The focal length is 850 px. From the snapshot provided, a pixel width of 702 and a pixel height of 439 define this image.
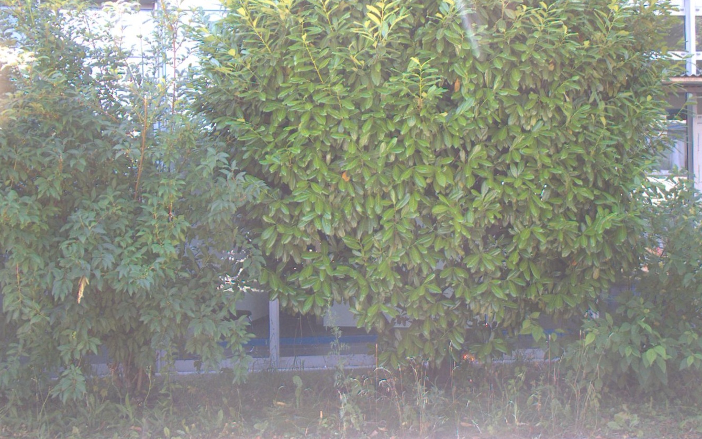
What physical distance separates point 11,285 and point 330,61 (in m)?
2.20

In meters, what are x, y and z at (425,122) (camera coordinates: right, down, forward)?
(0.44, -0.54, 4.91)

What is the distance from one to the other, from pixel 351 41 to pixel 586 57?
1.44 meters

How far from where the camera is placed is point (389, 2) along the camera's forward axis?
16.8 feet

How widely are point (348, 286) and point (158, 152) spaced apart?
145cm

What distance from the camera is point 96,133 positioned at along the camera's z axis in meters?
5.02

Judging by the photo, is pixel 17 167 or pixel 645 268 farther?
pixel 645 268

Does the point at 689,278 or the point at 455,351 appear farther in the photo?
the point at 455,351

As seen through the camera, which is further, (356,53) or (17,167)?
(356,53)

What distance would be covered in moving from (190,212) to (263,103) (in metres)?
0.82

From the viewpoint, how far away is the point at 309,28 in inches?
195

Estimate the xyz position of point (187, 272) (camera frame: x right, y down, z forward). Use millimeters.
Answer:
(-1019, 312, 5316)

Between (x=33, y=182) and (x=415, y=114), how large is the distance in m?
2.25

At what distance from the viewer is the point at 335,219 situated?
5187 mm

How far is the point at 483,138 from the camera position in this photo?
16.8ft

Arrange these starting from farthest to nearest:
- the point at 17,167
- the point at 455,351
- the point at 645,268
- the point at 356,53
the point at 645,268 > the point at 455,351 > the point at 356,53 > the point at 17,167

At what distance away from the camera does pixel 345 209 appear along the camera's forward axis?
5.17 m

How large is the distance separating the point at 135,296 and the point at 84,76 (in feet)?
5.03

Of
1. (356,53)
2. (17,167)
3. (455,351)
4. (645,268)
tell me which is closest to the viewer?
(17,167)

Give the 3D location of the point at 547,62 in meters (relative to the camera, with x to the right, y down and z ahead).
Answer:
(1.20, -0.91, 5.08)

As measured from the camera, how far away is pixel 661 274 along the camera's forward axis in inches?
237

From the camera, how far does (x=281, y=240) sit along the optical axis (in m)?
5.44

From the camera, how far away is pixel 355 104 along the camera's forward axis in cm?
497
